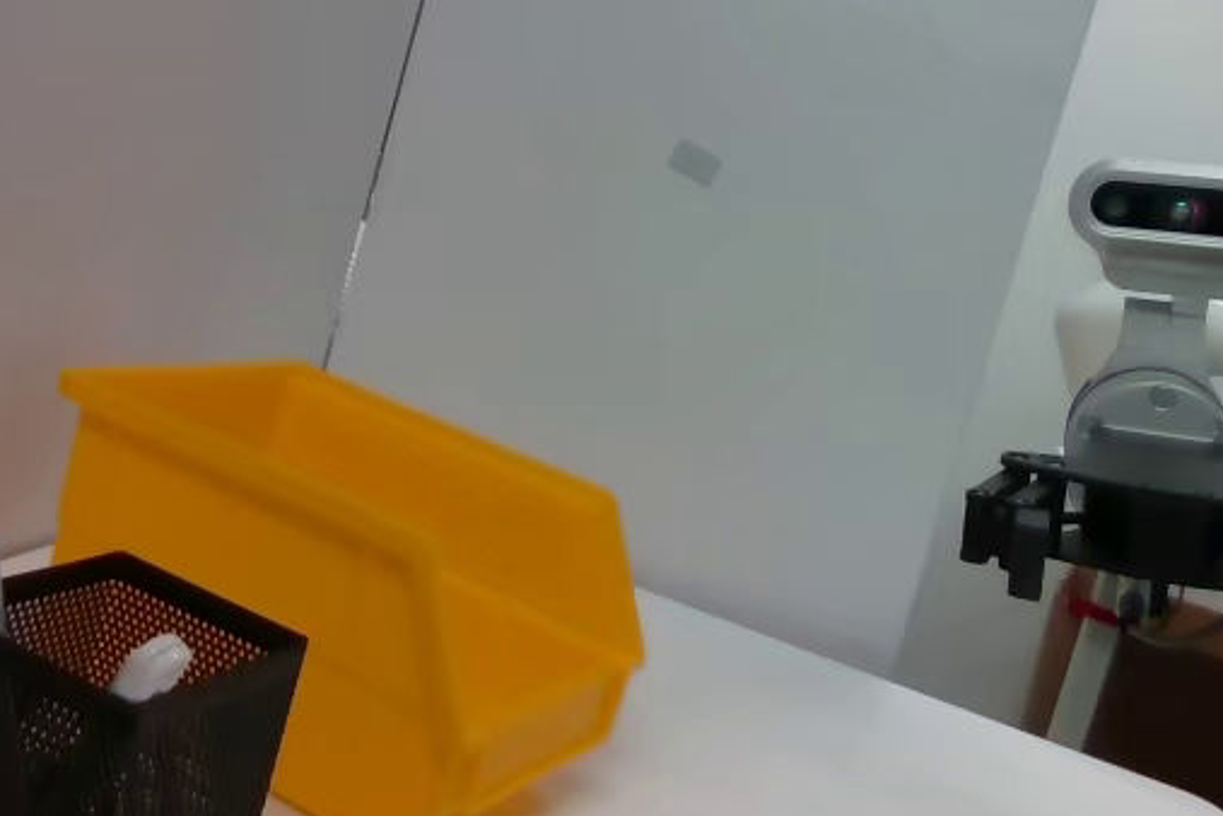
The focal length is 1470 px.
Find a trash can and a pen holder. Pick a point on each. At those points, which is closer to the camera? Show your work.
Trash can: pixel (382, 590), depth ≈ 52.1 cm
Pen holder: pixel (83, 696), depth ≈ 36.1 cm
Depths: 36.1 < 52.1
Answer: pen holder
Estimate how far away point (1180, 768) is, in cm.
242.2
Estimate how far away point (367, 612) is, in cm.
52.5
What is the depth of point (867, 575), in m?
0.907
